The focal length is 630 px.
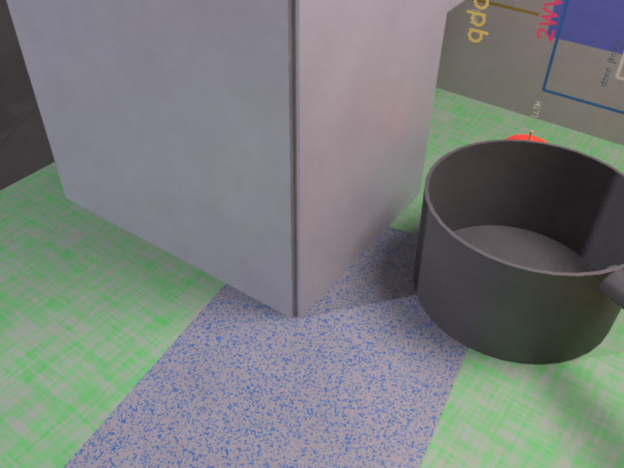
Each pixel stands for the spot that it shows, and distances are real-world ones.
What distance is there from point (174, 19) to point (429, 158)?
14.41 inches

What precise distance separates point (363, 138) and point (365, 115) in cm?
1.9

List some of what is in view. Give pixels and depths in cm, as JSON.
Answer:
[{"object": "pot", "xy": [533, 229], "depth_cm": 58.7}]

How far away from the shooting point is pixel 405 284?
1.766 ft

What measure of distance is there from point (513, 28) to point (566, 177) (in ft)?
0.846

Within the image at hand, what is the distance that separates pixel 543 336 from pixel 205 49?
308 millimetres

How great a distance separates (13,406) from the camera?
440 millimetres

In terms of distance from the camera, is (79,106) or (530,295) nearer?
(530,295)

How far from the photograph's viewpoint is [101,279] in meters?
0.539

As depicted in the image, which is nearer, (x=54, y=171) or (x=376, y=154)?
(x=376, y=154)

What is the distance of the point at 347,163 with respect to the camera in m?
0.470

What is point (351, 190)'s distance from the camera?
49.5 centimetres

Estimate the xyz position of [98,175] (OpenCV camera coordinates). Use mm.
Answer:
(-194, -53, 565)

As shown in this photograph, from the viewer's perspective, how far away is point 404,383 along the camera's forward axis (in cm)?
45.9

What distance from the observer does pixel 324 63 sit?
1.275 ft

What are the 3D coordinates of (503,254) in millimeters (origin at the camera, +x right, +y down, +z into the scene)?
(172, 18, 564)

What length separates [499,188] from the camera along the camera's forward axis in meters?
0.569
